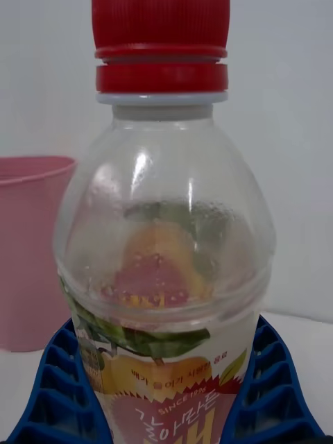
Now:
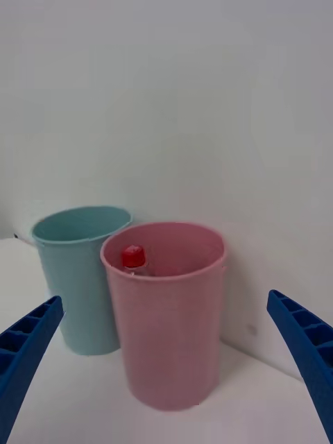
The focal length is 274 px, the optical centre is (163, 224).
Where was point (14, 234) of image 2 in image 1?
out of view
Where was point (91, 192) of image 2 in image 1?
out of view
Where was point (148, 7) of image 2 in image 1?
out of view
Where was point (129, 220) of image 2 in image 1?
out of view
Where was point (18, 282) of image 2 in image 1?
out of view
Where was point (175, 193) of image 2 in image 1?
[27, 129]
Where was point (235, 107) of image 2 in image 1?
[70, 23]
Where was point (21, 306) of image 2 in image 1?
out of view
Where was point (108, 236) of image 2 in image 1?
out of view
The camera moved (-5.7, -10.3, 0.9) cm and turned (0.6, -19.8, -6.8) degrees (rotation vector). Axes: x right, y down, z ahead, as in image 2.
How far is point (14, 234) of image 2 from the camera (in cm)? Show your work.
In image 1: out of view, so can't triangulate
Depth by eye ~ 97.1 cm
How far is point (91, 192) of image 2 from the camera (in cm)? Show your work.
In image 1: out of view, so can't triangulate
Depth by eye ~ 59.7 cm
